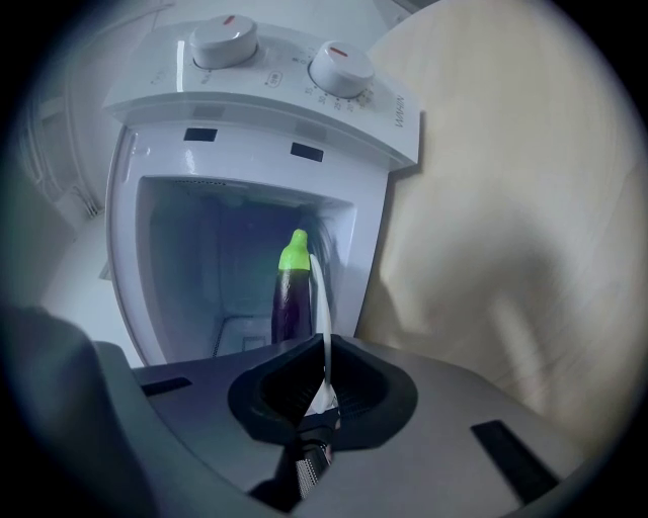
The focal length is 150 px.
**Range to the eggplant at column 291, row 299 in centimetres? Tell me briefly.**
Maybe 13.2 centimetres.

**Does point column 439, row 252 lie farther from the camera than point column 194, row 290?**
no

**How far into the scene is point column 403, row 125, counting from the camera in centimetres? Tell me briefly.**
Its depth is about 9.3 centimetres.

